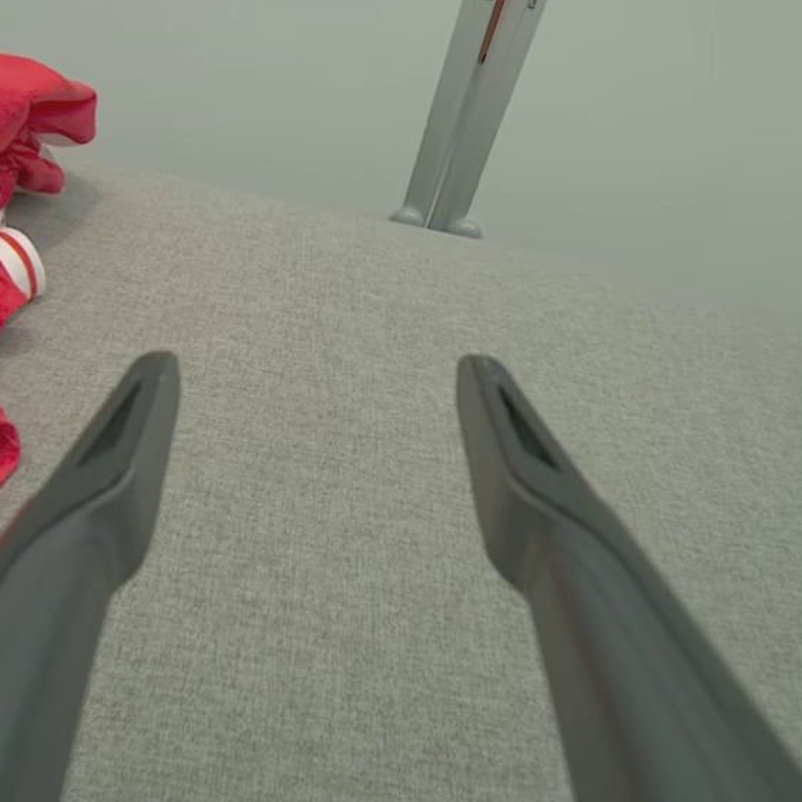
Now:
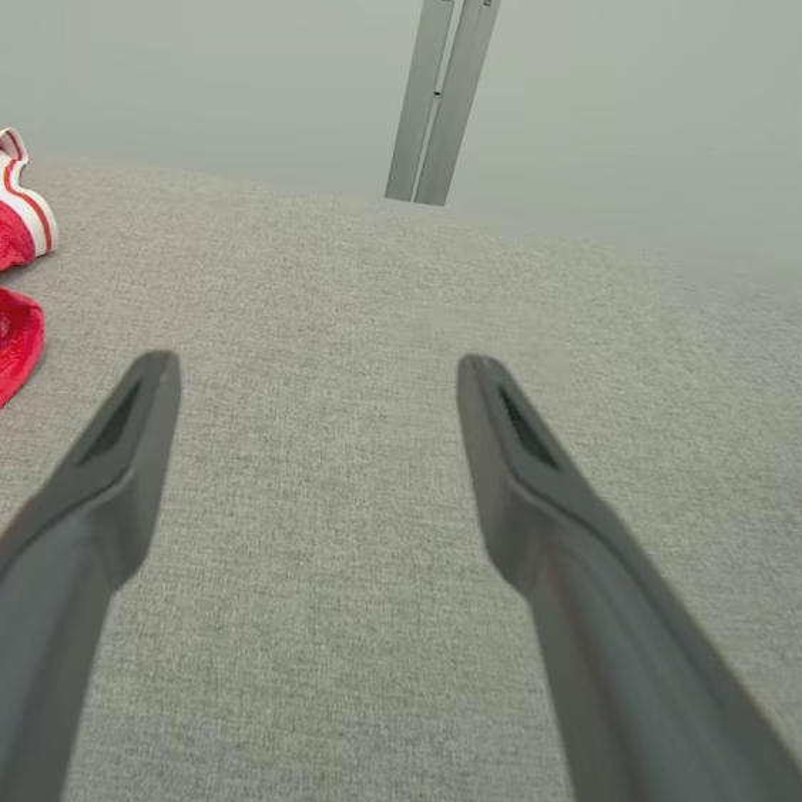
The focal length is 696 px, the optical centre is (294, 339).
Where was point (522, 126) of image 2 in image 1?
[554, 140]
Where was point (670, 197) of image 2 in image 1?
[702, 225]
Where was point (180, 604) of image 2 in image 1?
out of view
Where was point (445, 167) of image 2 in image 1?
[466, 187]
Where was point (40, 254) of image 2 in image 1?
[27, 299]
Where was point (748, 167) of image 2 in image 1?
[787, 199]
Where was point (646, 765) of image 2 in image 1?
on the gripper
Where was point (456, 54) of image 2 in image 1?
[491, 60]
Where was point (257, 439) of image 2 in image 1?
[270, 573]
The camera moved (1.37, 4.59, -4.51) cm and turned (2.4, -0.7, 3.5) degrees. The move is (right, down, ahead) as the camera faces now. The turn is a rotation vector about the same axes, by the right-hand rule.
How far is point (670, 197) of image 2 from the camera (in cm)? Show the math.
Match in image 1: (702, 225)
Lens distortion: small
Without the rotation = (702, 225) rotated by (-2.4, 0.7, -3.5) degrees = (704, 229)
Disparity in x = 704 - 670 = 34 px
Pixels from centre = 704 - 294 = 410 px
Depth = (focal length * move right - pixels from centre * move ahead) / disparity = (696 * 1.37 - 410 * (-4.51)) / 34 = (953.52 - (-1849.1)) / 34 = 2802.62 / 34 = 82.4 cm
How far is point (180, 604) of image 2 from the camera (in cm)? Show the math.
Match in image 1: out of view, so can't triangulate
Depth by eye ≈ 20.6 cm
